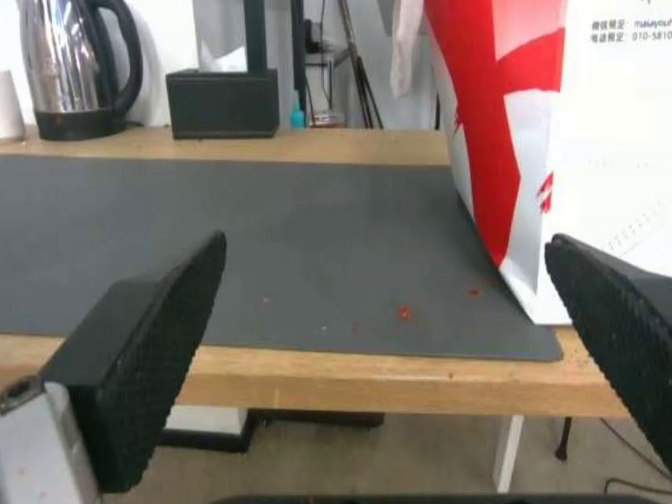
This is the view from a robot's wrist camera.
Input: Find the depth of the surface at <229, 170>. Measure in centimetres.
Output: ~57.7 centimetres
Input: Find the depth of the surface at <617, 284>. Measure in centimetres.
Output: ~8.9 centimetres
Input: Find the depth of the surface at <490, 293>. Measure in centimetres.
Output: ~29.1 centimetres
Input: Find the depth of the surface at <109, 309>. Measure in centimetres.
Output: ~8.7 centimetres
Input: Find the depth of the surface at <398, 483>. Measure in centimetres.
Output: ~117.0 centimetres
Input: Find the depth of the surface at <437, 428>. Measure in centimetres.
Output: ~132.8 centimetres
